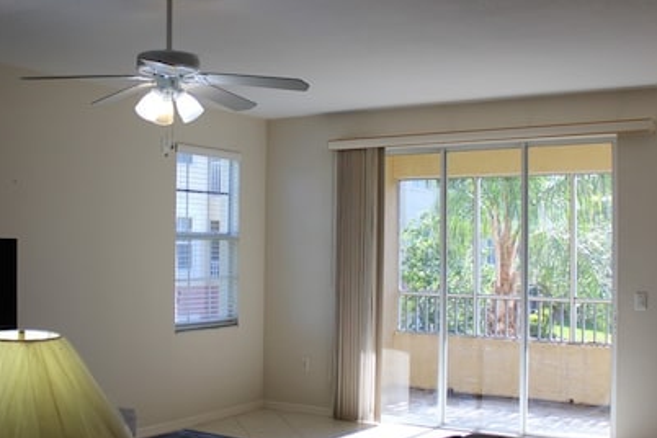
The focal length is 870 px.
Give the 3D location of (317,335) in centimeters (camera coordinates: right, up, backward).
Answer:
(-9, -98, -727)

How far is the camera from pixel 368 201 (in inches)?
276

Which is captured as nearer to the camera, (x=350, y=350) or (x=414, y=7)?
(x=414, y=7)

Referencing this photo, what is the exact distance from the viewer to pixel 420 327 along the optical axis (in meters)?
6.90

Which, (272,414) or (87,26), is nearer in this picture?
(87,26)

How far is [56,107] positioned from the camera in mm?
5617

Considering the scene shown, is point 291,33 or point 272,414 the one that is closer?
point 291,33

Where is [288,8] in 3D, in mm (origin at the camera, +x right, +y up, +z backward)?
(-187, 975, -4042)

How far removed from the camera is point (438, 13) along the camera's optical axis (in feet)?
13.6

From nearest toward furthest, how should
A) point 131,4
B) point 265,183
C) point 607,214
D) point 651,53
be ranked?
point 131,4, point 651,53, point 607,214, point 265,183

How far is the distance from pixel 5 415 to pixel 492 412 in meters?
5.46

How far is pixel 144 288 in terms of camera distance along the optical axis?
6289 millimetres

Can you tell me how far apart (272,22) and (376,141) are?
2.75m

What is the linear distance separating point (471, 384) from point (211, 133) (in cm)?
282

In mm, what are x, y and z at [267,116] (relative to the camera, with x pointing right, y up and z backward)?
(-522, 866, -7366)

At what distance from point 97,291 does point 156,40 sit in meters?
2.02

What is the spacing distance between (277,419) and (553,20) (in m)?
4.00

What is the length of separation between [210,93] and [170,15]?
19.9 inches

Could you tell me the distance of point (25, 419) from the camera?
1626 mm

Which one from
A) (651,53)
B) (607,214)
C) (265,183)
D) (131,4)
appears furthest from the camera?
(265,183)

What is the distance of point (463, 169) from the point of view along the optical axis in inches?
266

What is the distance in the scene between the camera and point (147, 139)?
6309 millimetres

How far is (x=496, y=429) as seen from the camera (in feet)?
21.6
